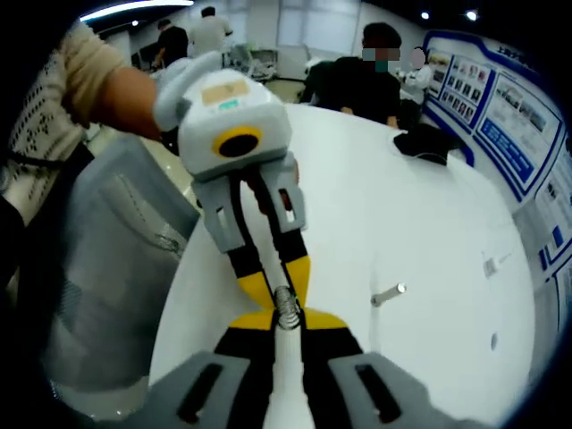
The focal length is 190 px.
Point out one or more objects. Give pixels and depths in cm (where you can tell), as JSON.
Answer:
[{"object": "spring", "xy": [285, 305]}, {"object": "table", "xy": [349, 197], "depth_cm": 30.3}]

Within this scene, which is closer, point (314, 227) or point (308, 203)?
point (314, 227)

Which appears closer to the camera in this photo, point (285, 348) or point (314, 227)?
point (285, 348)

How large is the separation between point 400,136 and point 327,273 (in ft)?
1.460

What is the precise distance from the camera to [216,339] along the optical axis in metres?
0.163

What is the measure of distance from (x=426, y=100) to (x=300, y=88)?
2.616 meters

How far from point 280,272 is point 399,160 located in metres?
0.407

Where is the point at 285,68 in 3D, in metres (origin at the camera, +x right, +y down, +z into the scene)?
(-0.083, -3.435, 3.204)

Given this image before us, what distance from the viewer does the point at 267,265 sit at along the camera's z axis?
222mm

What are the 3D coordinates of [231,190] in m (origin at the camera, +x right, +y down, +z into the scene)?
(-0.043, -0.022, 0.132)

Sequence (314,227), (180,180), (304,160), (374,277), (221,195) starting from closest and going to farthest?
(221,195) → (374,277) → (314,227) → (304,160) → (180,180)

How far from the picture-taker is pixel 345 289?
0.693 ft

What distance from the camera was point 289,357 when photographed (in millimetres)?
161

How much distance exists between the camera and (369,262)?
0.235 m

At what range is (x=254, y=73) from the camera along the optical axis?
6.106 feet

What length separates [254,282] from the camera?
139mm

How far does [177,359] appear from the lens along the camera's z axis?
0.139m

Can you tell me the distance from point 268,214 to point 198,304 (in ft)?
0.458
